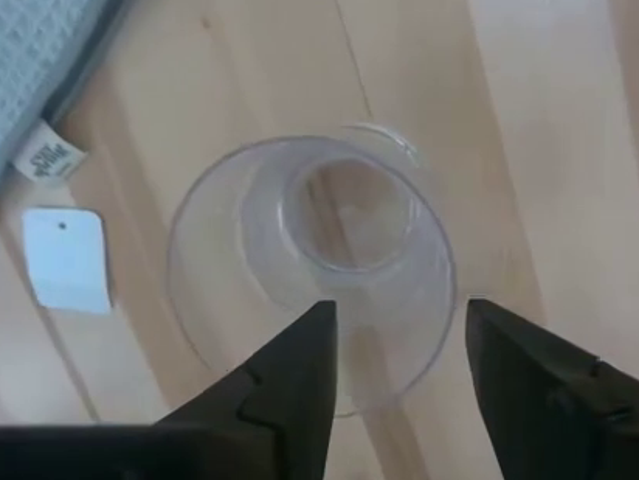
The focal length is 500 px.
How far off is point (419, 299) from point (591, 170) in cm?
8.1

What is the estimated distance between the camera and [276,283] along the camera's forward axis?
213 millimetres

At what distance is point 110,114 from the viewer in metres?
0.206

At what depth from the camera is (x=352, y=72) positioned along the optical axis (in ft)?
0.600

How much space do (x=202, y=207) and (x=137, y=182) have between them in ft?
0.096

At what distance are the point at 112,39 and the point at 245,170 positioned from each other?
0.071 meters

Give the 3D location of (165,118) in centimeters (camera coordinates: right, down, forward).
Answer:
(-6.1, -4.8, 20.2)

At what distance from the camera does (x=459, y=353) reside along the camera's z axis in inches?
8.14

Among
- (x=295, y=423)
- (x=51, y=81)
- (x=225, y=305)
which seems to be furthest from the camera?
(x=225, y=305)

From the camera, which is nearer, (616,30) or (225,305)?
(616,30)

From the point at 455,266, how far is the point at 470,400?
0.200 ft

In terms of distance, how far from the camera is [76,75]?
0.651 feet

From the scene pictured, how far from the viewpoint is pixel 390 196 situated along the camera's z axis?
19.3 cm

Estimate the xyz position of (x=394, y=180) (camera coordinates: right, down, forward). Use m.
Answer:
(0.029, -0.023, 0.191)

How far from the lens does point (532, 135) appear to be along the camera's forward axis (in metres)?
0.176

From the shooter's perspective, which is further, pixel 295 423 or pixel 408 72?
pixel 408 72

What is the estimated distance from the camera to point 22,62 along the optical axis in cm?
19.3

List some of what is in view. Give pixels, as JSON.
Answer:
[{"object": "upright clear cup", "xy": [314, 272]}]
